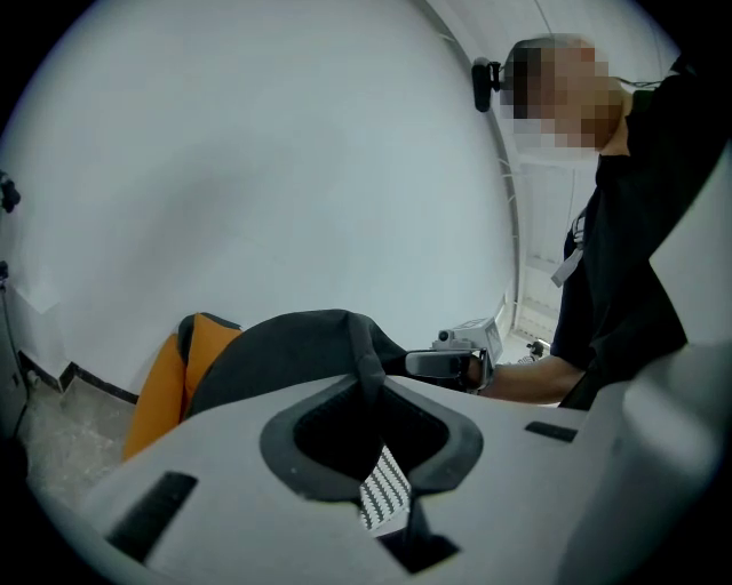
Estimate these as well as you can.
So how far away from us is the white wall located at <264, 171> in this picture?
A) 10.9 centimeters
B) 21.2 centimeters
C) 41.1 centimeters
C)
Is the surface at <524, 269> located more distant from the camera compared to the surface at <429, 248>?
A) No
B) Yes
B)
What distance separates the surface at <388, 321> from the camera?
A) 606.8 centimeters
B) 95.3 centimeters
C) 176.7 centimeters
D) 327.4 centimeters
B)
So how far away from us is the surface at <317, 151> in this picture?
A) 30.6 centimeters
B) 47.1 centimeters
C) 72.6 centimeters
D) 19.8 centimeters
B)
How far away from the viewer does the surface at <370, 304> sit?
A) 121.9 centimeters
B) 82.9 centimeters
B)
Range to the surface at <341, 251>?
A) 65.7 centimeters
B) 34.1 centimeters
A)
